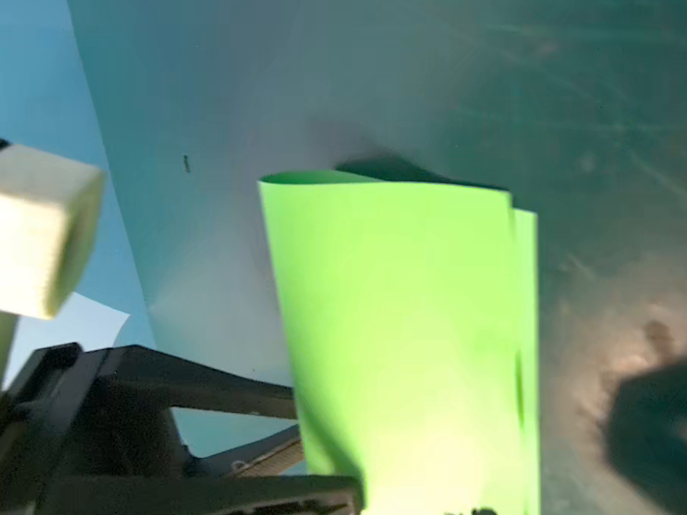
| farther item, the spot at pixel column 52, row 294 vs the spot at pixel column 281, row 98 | The spot at pixel column 281, row 98 |
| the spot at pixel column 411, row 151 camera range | 119 millimetres |
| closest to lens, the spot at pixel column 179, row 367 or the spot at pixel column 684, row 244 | The spot at pixel column 684, row 244 |
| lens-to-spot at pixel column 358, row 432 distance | 155 millimetres |
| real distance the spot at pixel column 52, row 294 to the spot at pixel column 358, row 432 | 83 millimetres |
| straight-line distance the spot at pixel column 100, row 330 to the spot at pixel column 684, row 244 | 708 millimetres |
